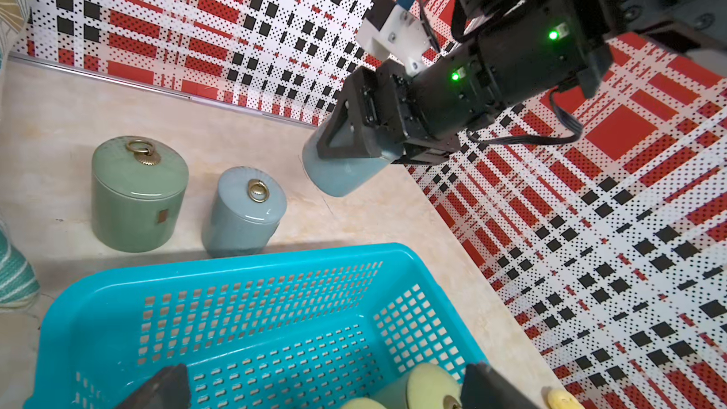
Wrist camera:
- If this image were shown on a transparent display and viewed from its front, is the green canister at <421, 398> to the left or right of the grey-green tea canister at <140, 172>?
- Right.
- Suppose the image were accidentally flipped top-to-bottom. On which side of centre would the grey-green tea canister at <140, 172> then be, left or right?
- Left.
